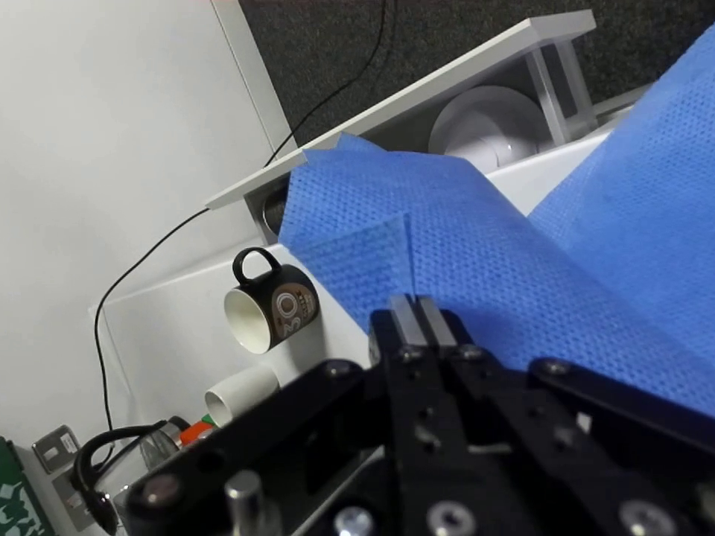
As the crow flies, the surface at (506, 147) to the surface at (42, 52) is 1251 millimetres.
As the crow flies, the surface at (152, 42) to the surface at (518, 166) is 1428 millimetres.
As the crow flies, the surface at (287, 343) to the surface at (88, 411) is 781 millimetres.
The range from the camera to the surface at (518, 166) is 431 millimetres.
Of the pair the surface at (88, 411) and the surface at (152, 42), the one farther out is the surface at (152, 42).
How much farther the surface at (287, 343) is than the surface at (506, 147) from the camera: 143 millimetres.
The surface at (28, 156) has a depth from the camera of 1192 millimetres.
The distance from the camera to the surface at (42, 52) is 1249 millimetres.
